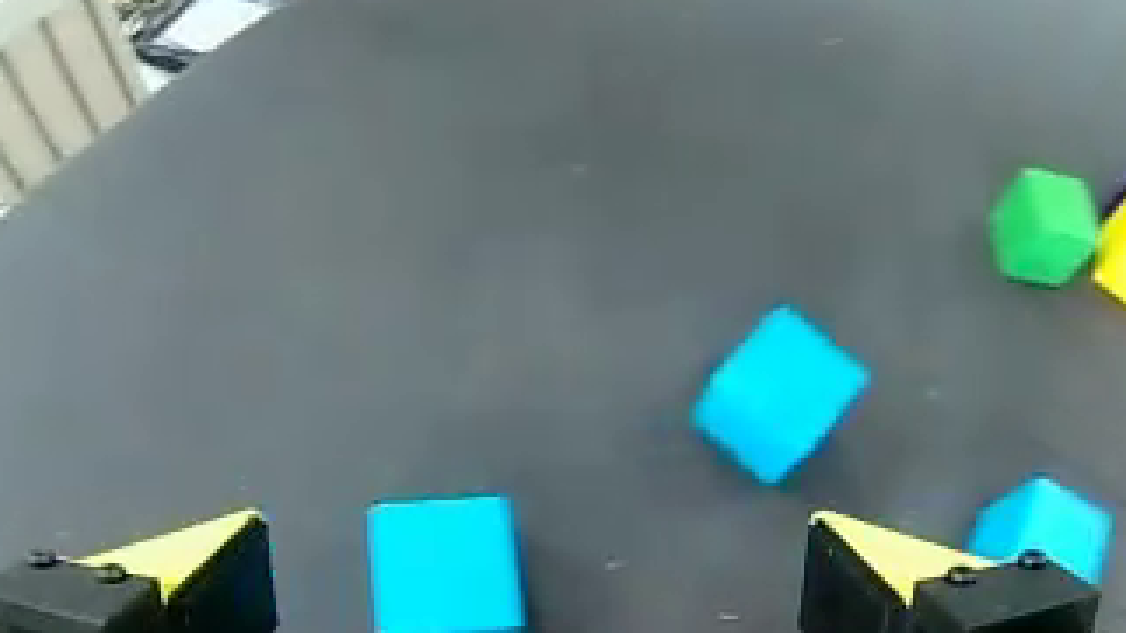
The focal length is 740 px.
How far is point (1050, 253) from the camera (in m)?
0.226
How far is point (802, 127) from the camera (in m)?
0.271
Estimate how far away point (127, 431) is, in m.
0.185
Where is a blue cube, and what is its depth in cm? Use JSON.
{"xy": [788, 386], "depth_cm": 17.7}
